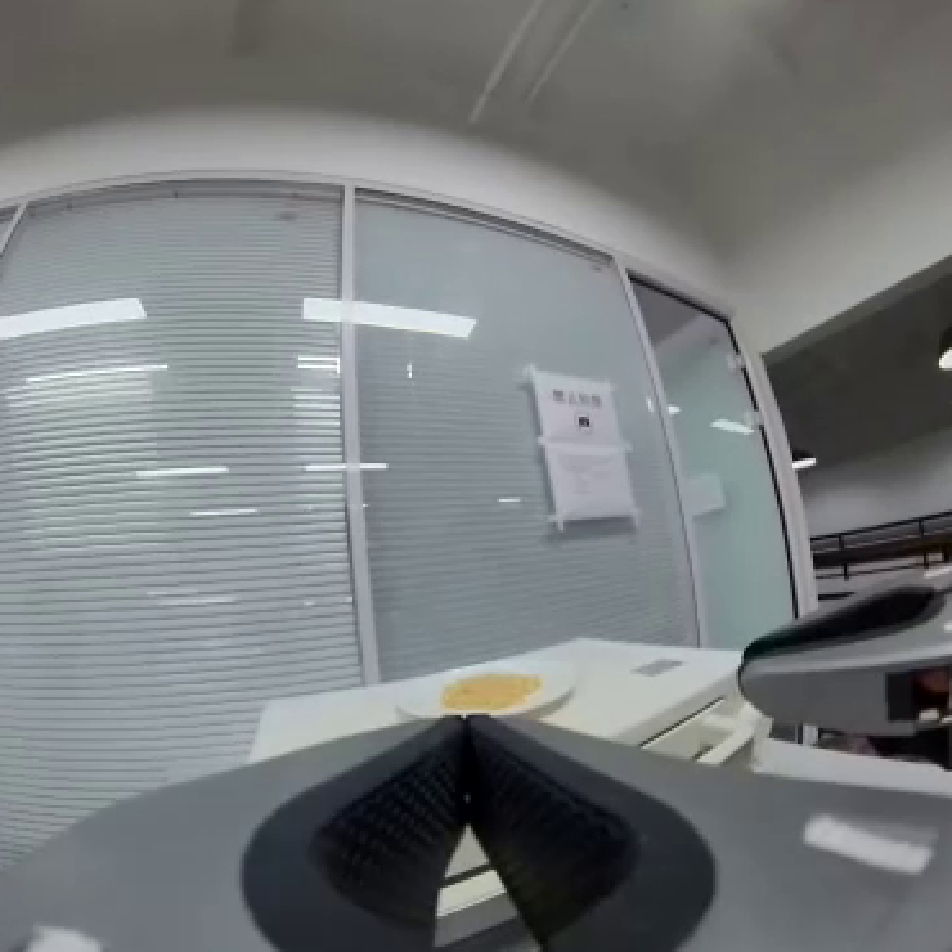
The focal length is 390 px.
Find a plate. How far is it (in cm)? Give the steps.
Position in the image: (420, 698)
Edges: (394, 699), (574, 682)
Span in the image = sqrt((574 - 394)**2 + (699 - 682)**2) = 181 px
Physical span ~ 15.3 cm
Depth = focal length * physical span / span in the image = 390 * 15.3 / 181 = 33.0 cm
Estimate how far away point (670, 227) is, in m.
1.55
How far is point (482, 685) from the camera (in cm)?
31.7
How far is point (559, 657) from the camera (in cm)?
42.0
